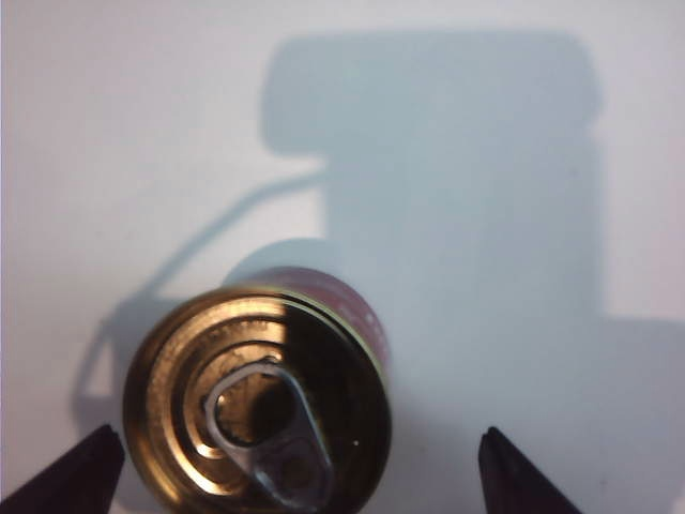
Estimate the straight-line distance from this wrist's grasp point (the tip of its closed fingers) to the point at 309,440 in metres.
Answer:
0.003

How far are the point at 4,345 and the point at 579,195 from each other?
16.6 centimetres

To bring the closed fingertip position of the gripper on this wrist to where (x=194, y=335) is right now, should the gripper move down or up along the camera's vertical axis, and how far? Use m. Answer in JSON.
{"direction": "up", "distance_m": 0.021}

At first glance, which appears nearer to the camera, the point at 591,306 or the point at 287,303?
the point at 287,303

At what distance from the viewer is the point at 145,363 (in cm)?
10.2

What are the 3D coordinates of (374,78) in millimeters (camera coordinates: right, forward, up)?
(6, 124, 45)

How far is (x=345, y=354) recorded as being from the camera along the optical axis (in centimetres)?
9.6

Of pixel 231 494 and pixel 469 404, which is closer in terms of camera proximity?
pixel 231 494

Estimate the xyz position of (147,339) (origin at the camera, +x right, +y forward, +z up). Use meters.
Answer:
(-0.042, 0.102, -0.018)

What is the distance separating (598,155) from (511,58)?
32 millimetres

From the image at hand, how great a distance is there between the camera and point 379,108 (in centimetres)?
12.5

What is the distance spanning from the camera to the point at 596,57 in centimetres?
11.8

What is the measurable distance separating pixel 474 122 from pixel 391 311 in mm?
53

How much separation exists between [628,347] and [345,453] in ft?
0.258

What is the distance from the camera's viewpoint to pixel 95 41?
5.15 inches

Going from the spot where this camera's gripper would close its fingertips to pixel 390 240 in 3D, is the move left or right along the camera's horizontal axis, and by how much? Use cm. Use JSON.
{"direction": "right", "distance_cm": 2.0}

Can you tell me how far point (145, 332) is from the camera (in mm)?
139

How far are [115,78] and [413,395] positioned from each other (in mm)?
117

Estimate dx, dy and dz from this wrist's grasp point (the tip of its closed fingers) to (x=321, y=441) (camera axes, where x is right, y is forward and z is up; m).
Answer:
(0.003, 0.003, 0.000)

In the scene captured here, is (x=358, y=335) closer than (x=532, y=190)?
Yes

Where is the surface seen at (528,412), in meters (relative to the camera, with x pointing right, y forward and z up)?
(0.048, 0.130, -0.042)

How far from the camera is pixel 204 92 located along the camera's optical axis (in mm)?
129

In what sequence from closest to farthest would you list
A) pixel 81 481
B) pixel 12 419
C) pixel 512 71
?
pixel 81 481
pixel 512 71
pixel 12 419

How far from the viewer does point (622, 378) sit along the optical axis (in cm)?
12.6

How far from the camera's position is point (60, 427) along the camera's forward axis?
14.5cm

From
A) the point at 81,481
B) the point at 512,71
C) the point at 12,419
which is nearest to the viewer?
the point at 81,481
